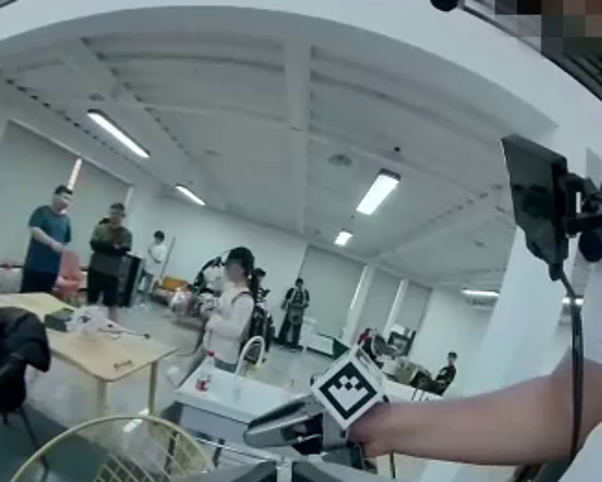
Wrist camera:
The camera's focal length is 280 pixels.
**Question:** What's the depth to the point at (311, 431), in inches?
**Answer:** 11.5 in.

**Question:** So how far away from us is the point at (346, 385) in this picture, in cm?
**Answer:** 29.6 cm.

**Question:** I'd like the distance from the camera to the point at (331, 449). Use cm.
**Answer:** 27.5 cm.

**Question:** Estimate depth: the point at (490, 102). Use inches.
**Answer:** 70.7 in.

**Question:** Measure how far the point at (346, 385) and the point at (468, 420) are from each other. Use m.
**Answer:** 0.176 m.

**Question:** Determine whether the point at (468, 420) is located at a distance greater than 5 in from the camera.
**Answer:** Yes.

